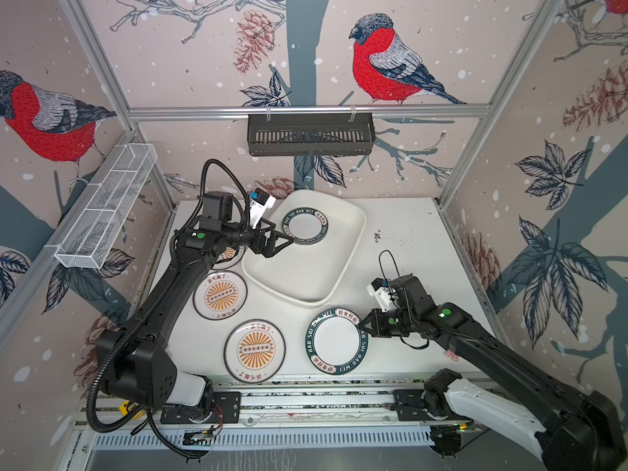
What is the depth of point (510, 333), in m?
0.91
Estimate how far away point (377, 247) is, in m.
1.09
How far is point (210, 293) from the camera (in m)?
0.96
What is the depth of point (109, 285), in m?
0.88
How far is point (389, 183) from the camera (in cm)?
121.4
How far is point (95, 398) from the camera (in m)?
0.37
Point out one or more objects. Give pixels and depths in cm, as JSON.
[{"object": "black hanging wire basket", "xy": [284, 137], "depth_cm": 106.9}]
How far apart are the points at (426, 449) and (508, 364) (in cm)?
38.6
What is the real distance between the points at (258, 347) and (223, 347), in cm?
10.1
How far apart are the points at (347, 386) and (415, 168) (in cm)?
84.5
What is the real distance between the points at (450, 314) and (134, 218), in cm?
101.5
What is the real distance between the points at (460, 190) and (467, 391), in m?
0.82
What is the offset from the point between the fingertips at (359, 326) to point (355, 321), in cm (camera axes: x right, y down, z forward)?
-0.8, -1.1, 1.2
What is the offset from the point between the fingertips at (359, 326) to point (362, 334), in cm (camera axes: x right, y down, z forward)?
0.5, 1.7, -1.7
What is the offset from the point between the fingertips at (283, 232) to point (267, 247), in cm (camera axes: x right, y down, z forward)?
-3.6, 3.3, -8.7
